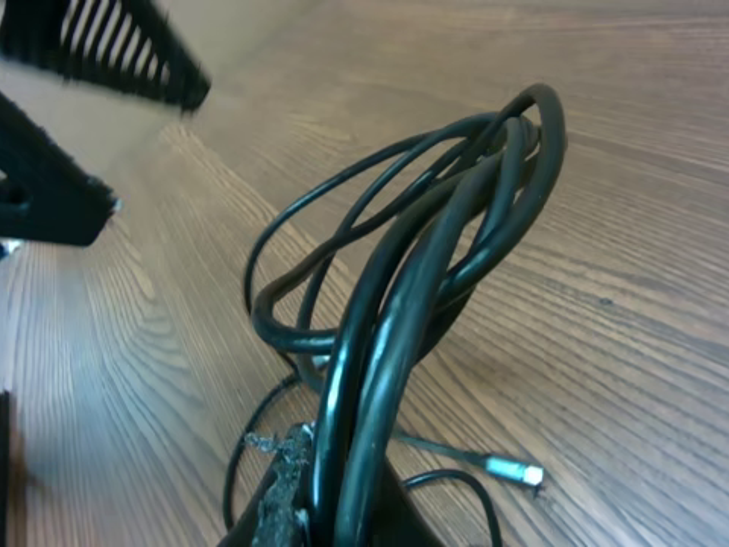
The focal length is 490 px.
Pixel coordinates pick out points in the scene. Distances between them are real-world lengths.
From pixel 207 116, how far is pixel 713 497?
81.8 cm

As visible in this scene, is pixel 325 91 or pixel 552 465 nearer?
pixel 552 465

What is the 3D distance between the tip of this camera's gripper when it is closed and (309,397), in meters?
0.27

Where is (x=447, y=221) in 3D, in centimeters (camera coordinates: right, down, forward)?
(1.4, -0.9, 8.5)

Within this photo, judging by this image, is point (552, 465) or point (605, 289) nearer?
point (552, 465)

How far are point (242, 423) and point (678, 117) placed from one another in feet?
1.31

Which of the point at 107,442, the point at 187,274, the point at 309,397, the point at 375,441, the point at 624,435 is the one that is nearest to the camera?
the point at 375,441

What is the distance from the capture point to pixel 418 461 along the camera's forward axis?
0.29m

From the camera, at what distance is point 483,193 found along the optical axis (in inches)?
3.66

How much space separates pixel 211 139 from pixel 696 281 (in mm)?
660

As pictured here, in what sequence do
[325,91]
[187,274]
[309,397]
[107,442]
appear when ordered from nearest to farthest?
[309,397], [107,442], [187,274], [325,91]

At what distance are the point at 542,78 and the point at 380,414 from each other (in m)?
0.49

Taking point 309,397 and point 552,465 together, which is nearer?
point 552,465

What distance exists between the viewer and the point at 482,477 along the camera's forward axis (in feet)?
0.90

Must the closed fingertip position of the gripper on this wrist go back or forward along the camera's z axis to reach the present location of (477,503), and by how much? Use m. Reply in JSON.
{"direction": "forward", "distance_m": 0.171}

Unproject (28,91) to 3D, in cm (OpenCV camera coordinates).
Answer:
(-53.6, -28.9, 75.8)

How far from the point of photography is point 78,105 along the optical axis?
0.80 meters

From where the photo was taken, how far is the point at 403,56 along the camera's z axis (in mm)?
638

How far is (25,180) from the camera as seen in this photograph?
3.76 inches

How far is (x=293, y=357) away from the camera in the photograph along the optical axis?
0.39 metres

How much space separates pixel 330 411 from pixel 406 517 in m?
0.02

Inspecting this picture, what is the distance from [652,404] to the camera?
26.0 cm

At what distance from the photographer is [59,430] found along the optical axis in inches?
18.15

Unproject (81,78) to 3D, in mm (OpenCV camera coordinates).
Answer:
(-106, -73, 179)

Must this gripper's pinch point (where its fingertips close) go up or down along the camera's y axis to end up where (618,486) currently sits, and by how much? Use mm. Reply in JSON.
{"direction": "down", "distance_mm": 69}

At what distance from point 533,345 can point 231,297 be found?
0.942 feet

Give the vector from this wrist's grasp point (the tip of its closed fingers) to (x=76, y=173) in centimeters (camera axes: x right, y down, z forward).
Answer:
(-5.6, -5.5, 0.5)
